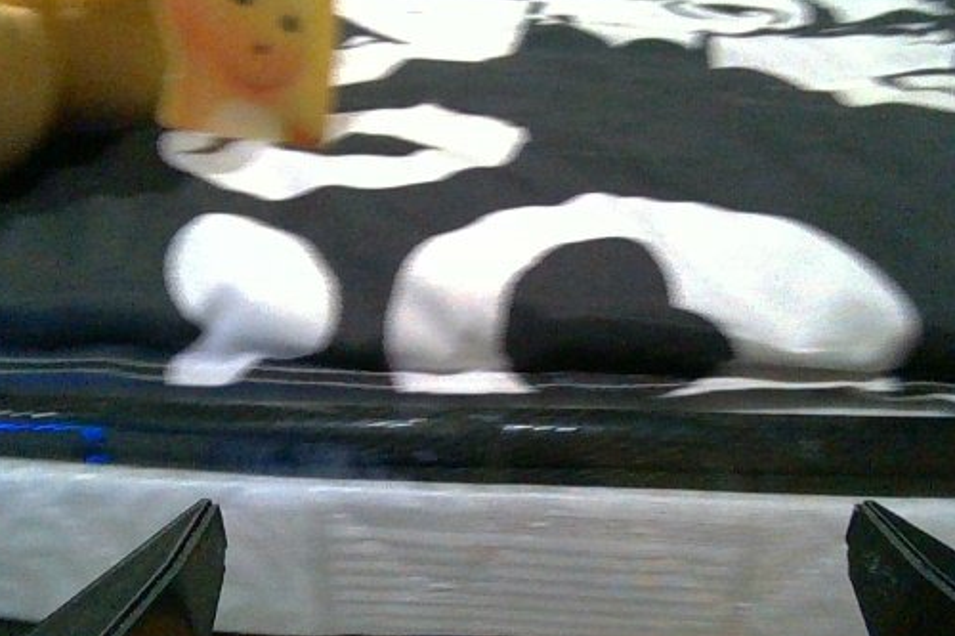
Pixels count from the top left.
Question: After a 10 centimeters push forward along its pointing axis, is the end effector still shy of the paper tag located at (245, 18)? Write 1 for yes and 0 for no.
Answer: 1

Question: how far the plush toy located at (6, 27) from gripper fingers
(in cm) Number only.
Answer: 21.4

Question: Gripper aimed at the paper tag located at (245, 18), within 5 centimeters? Write 1 for yes and 0 for no.
Answer: 0

